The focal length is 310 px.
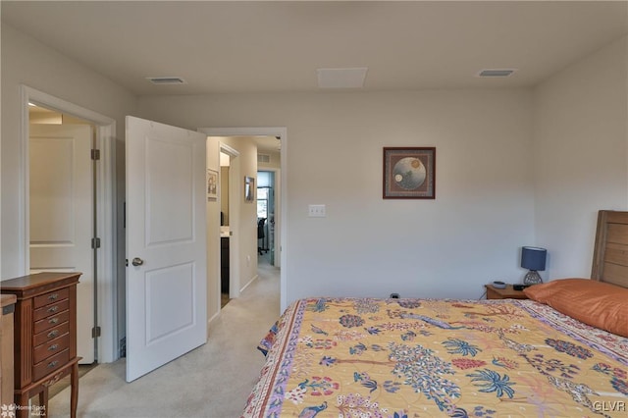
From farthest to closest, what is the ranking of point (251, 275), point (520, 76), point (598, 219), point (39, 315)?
point (251, 275), point (520, 76), point (598, 219), point (39, 315)

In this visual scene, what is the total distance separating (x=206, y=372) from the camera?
2.47m

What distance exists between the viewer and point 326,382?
3.75 feet

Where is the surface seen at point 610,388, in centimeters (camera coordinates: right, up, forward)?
(105, -63, 110)

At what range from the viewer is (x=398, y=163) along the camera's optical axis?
3.01m

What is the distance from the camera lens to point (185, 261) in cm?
280

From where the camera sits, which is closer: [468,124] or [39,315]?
[39,315]

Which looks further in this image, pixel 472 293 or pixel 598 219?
pixel 472 293

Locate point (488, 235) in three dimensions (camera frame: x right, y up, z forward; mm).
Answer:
(1675, -250, 2992)

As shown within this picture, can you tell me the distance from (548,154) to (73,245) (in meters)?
4.12

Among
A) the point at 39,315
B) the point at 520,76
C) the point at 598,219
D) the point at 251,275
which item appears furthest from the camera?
the point at 251,275

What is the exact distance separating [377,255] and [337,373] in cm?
192

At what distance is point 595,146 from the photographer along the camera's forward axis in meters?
2.26

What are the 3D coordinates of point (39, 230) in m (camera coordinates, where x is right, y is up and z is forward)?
(-2.18, -0.17, 2.47)

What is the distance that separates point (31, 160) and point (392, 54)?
9.47ft

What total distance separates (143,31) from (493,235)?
3.27m

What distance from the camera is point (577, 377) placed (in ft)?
3.82

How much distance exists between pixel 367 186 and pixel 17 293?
2574 millimetres

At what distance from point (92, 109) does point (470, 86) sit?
3257 millimetres

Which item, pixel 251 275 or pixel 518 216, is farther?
pixel 251 275

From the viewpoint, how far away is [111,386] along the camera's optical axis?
2.29m

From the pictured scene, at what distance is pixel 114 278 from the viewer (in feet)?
8.75

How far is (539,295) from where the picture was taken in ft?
6.74
